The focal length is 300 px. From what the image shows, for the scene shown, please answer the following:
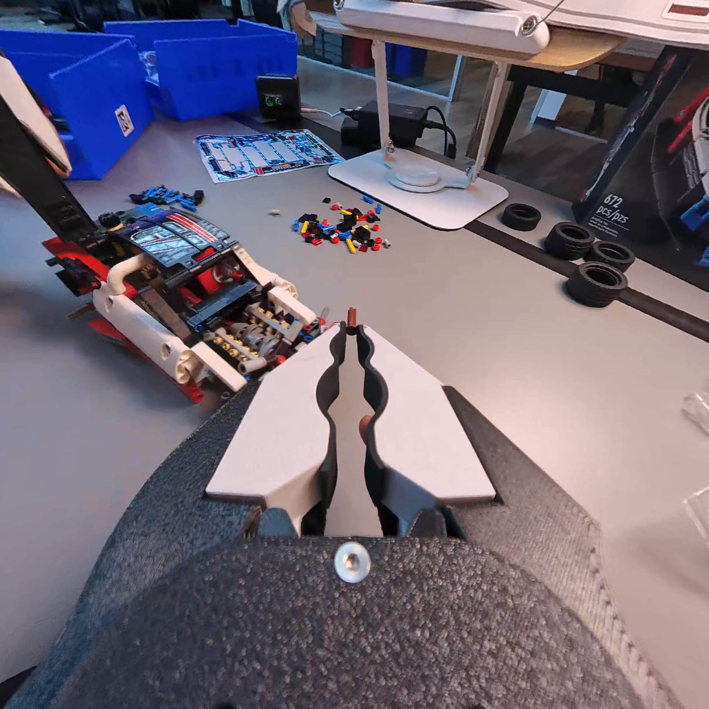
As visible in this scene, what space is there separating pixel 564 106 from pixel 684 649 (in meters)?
4.26

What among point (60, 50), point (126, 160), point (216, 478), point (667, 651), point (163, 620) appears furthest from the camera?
point (60, 50)

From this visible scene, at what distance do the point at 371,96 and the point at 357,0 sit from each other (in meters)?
3.80

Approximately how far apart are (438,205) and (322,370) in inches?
14.41

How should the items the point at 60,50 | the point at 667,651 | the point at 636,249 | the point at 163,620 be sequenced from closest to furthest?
the point at 163,620 < the point at 667,651 < the point at 636,249 < the point at 60,50

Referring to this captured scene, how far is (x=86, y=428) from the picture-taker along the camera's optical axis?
0.19 metres

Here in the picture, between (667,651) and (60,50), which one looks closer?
(667,651)

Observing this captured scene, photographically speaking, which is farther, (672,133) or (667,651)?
(672,133)

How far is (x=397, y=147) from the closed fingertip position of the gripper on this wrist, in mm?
502

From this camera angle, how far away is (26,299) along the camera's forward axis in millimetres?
256

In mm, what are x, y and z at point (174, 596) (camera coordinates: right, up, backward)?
(-28, -37, -46)

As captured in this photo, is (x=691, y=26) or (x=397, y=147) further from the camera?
(x=397, y=147)

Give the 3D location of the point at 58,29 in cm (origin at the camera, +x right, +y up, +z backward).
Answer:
(-360.8, 396.3, -362.6)

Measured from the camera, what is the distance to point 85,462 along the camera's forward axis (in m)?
0.18

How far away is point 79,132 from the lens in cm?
34.7

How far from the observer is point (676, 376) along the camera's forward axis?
235mm

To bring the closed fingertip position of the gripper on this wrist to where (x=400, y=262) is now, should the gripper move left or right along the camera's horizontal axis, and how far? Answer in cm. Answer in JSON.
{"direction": "right", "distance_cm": 4.8}

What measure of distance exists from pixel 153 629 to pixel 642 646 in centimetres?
21.1

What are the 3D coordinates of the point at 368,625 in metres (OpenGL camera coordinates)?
(0.002, -0.039, -0.043)

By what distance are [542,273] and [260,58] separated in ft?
2.14

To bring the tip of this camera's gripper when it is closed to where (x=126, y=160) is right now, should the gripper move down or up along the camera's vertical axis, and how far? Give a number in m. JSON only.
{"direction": "up", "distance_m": 0.266}

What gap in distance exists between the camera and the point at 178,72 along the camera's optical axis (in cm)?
49.0

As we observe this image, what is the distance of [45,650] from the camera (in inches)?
5.09

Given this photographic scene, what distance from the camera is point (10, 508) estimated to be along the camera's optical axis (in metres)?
0.16

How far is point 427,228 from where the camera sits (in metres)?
0.36

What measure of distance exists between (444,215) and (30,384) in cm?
42.1

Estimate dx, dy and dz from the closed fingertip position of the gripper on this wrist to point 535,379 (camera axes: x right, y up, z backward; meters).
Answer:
(0.139, -0.034, -0.076)
